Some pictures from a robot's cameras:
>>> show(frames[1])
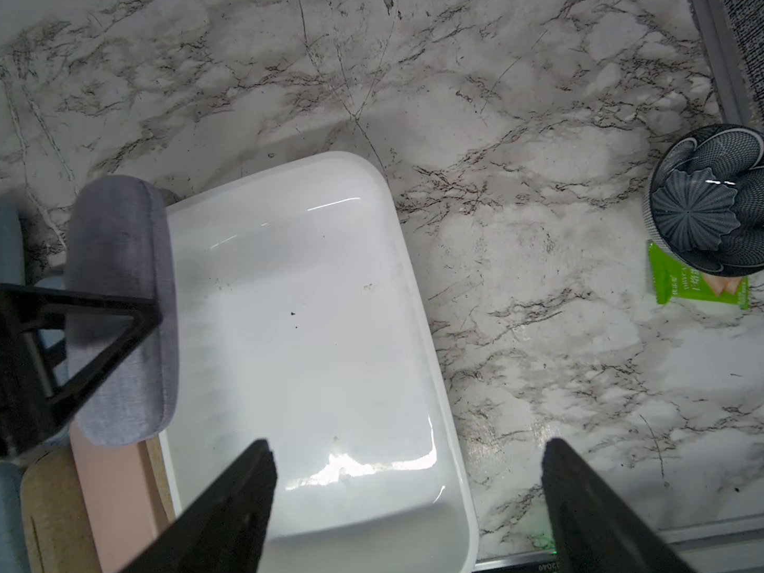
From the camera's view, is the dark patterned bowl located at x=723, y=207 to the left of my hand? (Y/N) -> N.
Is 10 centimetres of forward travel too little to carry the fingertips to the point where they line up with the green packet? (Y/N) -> Y.
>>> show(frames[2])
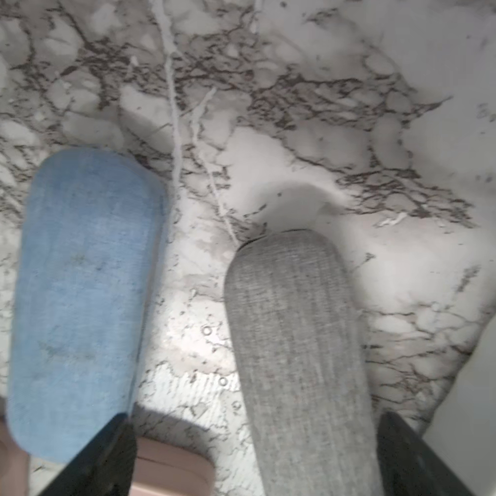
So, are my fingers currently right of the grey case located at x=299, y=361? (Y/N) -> N.
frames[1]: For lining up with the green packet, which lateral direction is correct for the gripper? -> right
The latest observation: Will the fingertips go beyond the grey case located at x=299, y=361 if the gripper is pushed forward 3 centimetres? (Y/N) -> N.
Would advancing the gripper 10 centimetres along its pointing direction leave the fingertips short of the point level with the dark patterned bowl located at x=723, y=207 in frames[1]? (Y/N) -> Y.
